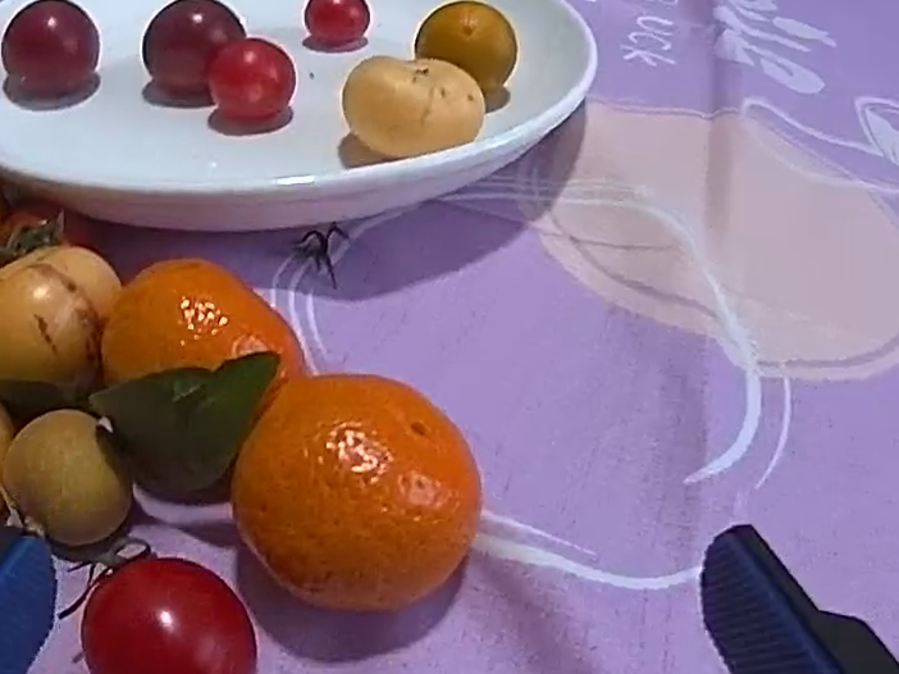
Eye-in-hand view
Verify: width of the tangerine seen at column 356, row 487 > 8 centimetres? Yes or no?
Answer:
no
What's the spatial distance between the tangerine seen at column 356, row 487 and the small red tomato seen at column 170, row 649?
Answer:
around 4.3 centimetres
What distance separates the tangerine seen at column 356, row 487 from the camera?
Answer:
around 13.4 centimetres
